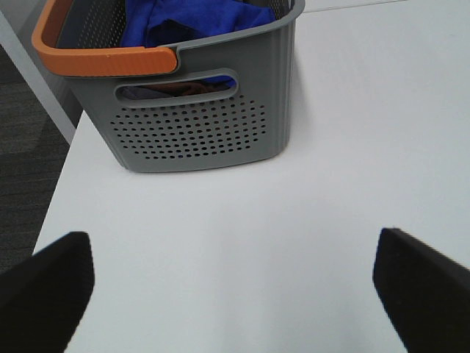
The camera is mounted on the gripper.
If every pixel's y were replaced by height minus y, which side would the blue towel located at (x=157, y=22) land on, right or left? left
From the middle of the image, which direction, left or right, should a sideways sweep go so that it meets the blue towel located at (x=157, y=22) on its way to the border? left
